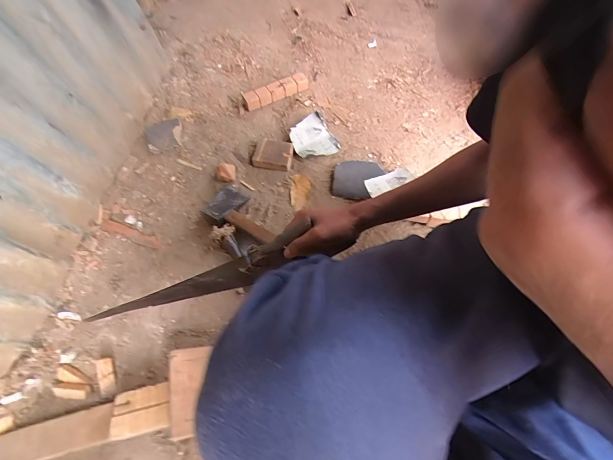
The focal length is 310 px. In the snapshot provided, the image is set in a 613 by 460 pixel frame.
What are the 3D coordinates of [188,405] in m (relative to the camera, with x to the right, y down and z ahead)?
(-0.174, 0.259, 0.452)

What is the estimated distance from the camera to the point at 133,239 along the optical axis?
0.69 metres

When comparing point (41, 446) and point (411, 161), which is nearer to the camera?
point (41, 446)

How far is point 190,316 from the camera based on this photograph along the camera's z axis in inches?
24.98

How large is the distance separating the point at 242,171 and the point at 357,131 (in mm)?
323

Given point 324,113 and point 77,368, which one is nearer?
point 77,368

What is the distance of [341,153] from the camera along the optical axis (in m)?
0.79

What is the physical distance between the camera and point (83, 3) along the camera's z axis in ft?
2.12

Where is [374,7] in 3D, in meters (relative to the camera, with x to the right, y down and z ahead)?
(0.228, -0.751, 1.034)

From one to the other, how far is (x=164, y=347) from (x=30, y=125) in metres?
0.49

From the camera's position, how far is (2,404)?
0.55 meters

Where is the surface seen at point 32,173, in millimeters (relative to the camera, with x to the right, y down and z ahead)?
(-522, -107, 583)

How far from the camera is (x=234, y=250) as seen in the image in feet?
2.25

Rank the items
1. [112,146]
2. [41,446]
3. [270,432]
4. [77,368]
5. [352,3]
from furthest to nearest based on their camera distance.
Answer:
[352,3] > [112,146] > [77,368] > [41,446] > [270,432]

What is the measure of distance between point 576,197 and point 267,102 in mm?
877

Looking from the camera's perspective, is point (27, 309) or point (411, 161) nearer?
point (27, 309)

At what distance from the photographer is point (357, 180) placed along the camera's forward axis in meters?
0.74

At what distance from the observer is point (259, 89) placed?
0.84 m

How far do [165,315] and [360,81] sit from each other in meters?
0.79

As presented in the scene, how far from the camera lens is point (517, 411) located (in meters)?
0.27

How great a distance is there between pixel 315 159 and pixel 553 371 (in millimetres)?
642

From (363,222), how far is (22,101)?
639 mm

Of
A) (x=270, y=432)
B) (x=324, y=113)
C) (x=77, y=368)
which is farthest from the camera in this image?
(x=324, y=113)
